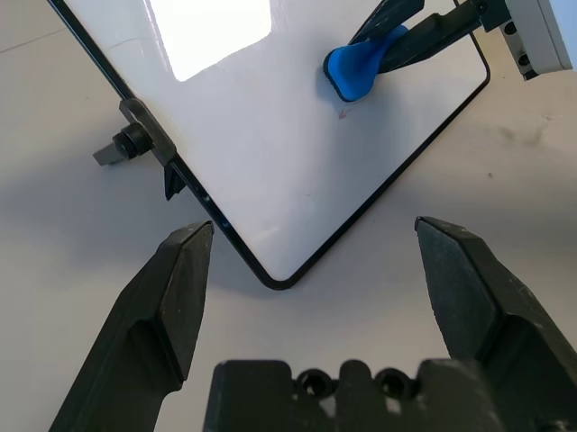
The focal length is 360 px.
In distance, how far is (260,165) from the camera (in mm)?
89

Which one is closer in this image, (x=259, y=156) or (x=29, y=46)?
(x=259, y=156)

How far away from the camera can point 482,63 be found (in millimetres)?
145

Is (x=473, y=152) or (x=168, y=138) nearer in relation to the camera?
(x=168, y=138)

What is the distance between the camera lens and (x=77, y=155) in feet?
0.411

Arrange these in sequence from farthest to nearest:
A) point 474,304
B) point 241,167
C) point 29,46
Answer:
point 29,46
point 241,167
point 474,304

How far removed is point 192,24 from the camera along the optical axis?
0.267 ft

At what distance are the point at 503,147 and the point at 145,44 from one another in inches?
4.70

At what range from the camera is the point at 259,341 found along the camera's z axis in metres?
0.090

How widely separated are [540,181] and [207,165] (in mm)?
110

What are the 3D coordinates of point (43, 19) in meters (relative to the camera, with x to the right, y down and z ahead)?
(-0.122, -0.100, 0.178)

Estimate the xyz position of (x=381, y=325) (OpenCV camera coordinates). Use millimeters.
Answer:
(24, 28, 93)

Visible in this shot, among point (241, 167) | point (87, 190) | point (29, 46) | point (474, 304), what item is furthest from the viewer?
point (29, 46)

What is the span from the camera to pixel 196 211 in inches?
4.36

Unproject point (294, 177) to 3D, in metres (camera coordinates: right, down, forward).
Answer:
(0.002, -0.011, 0.094)

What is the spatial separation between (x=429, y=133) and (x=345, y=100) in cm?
3.8

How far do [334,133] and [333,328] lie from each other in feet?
0.175

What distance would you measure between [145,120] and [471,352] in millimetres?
75

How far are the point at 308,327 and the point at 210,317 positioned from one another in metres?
0.025

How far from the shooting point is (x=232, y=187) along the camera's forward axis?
8.5cm

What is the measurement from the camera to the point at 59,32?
17.2 cm

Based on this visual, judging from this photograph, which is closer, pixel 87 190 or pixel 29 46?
pixel 87 190

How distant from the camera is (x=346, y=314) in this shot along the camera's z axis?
0.094 metres
